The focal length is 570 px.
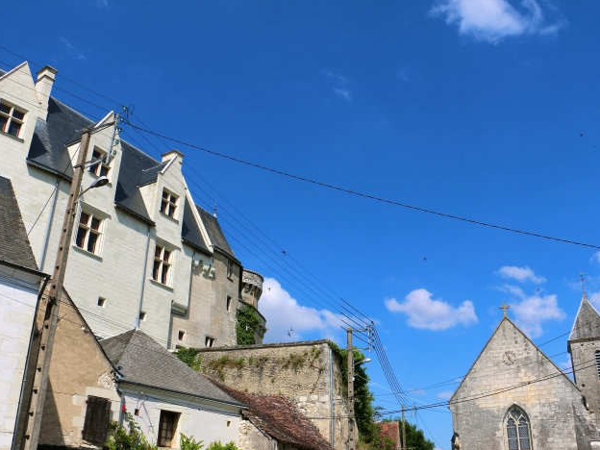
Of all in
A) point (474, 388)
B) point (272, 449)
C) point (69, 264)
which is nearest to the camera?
point (272, 449)

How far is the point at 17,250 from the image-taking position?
13.0m

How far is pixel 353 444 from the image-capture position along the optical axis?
19.1m

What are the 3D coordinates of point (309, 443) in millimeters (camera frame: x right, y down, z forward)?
(332, 7913, 20425)

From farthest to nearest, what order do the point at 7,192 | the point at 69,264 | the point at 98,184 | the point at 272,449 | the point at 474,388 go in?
the point at 474,388, the point at 69,264, the point at 272,449, the point at 7,192, the point at 98,184

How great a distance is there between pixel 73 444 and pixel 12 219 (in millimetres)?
5627

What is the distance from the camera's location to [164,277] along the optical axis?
92.6 ft

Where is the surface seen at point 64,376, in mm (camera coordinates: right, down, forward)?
(-5793, 3736, 14116)

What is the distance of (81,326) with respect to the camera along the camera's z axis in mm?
14857

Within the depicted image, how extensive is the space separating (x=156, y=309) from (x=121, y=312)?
2.26 meters

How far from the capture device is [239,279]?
35.3 metres

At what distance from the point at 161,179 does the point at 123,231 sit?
3.90m

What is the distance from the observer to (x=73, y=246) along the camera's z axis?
23.1m

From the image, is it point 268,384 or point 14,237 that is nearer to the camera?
point 14,237

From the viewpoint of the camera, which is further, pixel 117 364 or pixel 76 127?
pixel 76 127

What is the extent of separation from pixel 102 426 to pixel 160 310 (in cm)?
1286

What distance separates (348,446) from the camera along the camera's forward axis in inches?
1002

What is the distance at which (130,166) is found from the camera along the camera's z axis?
29.7 meters

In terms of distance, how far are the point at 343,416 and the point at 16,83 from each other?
19503 millimetres

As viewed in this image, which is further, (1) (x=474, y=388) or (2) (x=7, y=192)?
(1) (x=474, y=388)

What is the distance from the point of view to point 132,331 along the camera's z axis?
19217 millimetres

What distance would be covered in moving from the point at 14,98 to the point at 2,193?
32.7ft

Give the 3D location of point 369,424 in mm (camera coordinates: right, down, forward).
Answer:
(3701, 10590, 29885)
